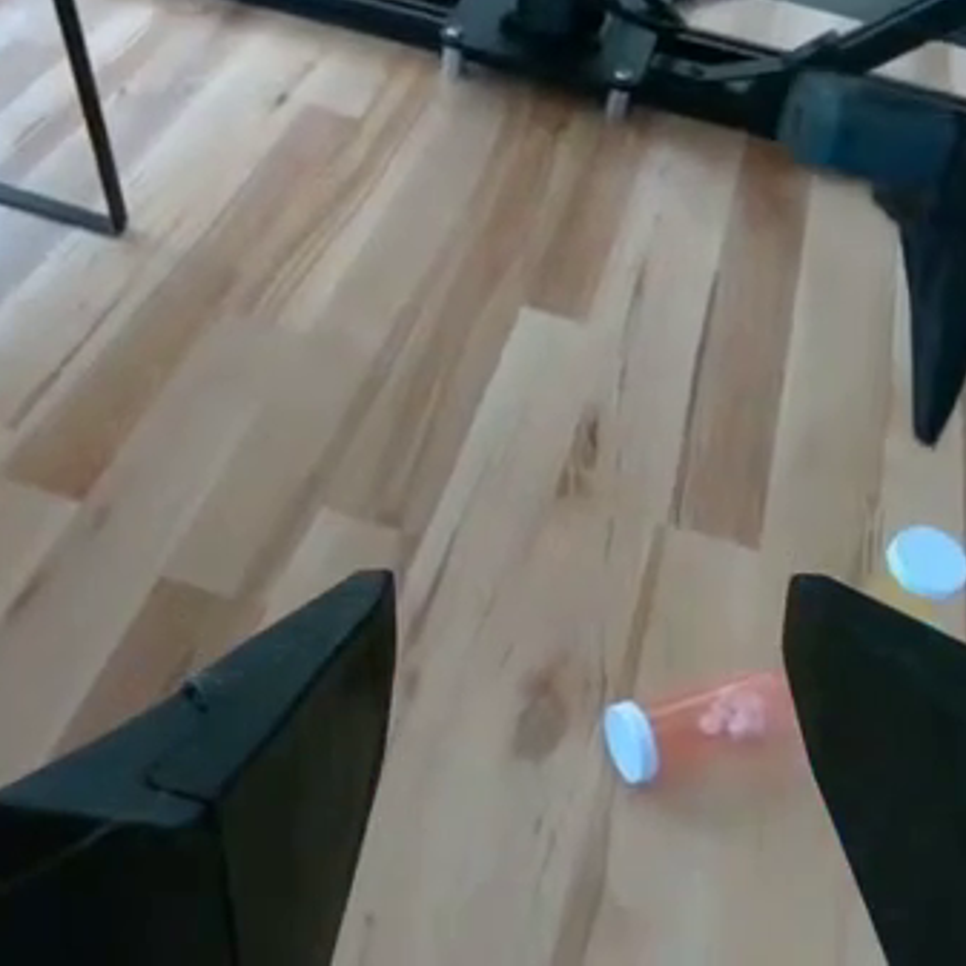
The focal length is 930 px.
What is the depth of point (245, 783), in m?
0.062
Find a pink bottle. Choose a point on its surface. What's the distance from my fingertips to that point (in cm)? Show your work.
Where the fingertips would meet: pixel (611, 620), depth ≈ 11.0 cm
Pink bottle: pixel (675, 735), depth ≈ 33.5 cm
Forward = object depth − fingertip depth = 33.5 − 11.0 = 22.5 cm
Right of the fingertips ≈ 4.4 cm
Down from the fingertips ≈ 8.1 cm
Straight-line distance = √(forward² + right² + down²) = √(22.5² + 4.4² + 8.1²) = 24.3 cm
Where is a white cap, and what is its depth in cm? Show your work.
Pixel: (930, 566)
Edge pixels: (889, 543), (964, 580)
Apparent span = √((964 − 889)² + (580 − 543)²) = 84 px
Physical span ≈ 2.7 cm
Distance = focal length × physical span / apparent span = 930 × 2.7 / 84 = 29.9 cm
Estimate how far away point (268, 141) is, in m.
0.518
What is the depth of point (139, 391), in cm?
40.2
